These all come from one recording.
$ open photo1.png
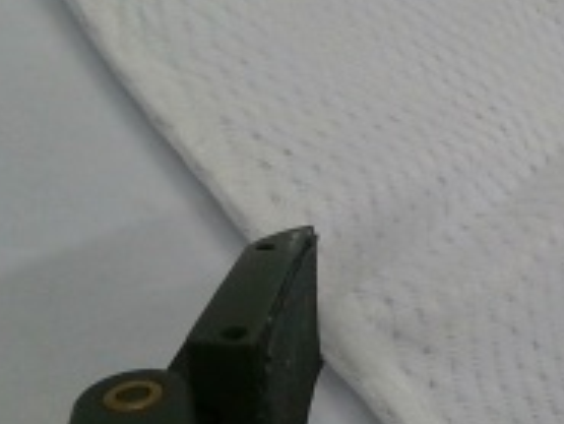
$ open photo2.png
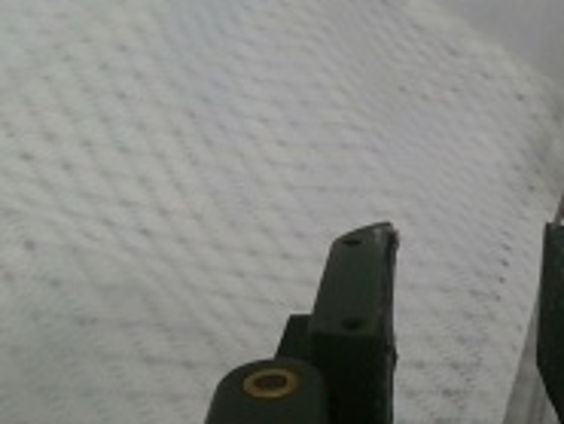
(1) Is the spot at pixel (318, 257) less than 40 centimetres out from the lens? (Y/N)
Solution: Y
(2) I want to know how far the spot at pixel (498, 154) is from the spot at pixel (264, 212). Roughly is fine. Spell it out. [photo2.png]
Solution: Eight centimetres
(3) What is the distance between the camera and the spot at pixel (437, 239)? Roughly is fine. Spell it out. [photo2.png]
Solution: Eighteen centimetres
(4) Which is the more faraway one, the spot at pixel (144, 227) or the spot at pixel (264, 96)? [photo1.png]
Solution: The spot at pixel (264, 96)
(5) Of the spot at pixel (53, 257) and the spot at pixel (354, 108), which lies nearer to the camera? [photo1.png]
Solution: The spot at pixel (53, 257)
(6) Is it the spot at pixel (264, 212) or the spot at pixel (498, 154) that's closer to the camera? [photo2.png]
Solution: The spot at pixel (264, 212)
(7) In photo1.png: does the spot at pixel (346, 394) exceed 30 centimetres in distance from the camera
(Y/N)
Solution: N
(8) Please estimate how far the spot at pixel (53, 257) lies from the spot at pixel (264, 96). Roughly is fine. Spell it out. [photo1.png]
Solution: Six centimetres
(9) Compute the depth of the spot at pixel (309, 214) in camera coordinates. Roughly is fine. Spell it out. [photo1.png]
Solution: Sixteen centimetres
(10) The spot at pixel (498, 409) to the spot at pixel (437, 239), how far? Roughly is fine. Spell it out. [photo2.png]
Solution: Five centimetres
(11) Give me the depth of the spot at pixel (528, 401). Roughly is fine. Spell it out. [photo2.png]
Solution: Sixteen centimetres
